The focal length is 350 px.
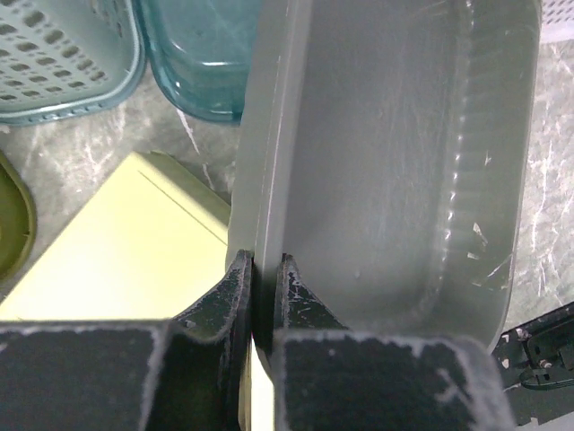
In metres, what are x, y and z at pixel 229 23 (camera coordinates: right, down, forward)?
(-0.062, -0.212, 0.381)

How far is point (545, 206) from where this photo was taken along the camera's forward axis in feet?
1.362

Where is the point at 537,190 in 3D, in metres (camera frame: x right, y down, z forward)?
(0.300, -0.032, 0.413)

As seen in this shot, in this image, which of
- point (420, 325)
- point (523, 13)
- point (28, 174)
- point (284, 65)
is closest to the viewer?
point (284, 65)

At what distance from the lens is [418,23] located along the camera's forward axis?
0.943 feet

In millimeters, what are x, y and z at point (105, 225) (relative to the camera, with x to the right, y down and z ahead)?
(-155, 7, 300)

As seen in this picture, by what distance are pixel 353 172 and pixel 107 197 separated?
0.208 m

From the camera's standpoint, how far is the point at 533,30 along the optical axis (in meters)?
0.290

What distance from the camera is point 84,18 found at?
0.280m

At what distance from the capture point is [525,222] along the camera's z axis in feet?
1.358

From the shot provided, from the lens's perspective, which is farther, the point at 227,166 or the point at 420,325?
the point at 227,166

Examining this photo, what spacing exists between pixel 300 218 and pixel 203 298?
0.120m

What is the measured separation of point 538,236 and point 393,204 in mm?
265

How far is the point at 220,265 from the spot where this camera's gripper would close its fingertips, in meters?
0.171

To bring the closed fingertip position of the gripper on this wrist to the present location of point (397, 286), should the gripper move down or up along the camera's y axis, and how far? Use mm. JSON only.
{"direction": "down", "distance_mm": 35}

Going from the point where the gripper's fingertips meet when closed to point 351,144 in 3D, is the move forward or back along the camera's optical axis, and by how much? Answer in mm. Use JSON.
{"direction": "forward", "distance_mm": 91}

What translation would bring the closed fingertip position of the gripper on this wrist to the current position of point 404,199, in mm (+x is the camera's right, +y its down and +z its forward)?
(93, -33, 131)

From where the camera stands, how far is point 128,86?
0.376 meters

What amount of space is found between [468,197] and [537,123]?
0.630 feet

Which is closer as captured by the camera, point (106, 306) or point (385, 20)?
point (385, 20)

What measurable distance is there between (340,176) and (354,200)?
22 mm

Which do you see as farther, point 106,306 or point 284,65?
point 106,306

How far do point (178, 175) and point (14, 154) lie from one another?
0.193 m

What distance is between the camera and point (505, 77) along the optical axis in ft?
0.992

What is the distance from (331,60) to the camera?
0.228 meters

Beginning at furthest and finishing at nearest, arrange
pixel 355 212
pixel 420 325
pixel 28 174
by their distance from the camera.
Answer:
pixel 28 174 > pixel 420 325 > pixel 355 212

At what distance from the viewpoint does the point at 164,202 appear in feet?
0.993
